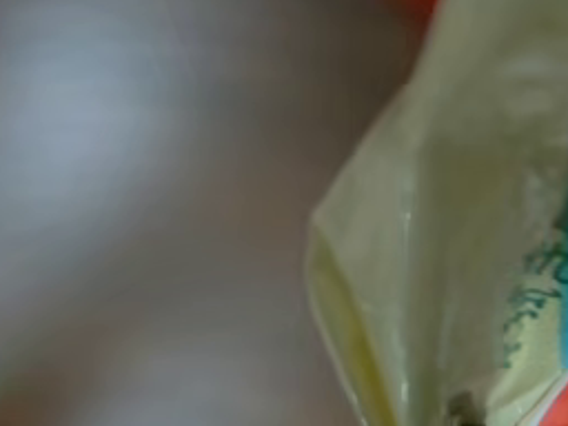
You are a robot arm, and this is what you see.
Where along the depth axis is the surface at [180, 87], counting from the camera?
Close to 214 mm.
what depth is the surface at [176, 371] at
289 mm, roughly.
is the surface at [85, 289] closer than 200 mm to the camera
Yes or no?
no
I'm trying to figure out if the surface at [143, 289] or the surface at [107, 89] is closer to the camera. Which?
The surface at [107, 89] is in front.
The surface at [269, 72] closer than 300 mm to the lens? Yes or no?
yes
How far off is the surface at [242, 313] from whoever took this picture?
I'd estimate 253 mm.
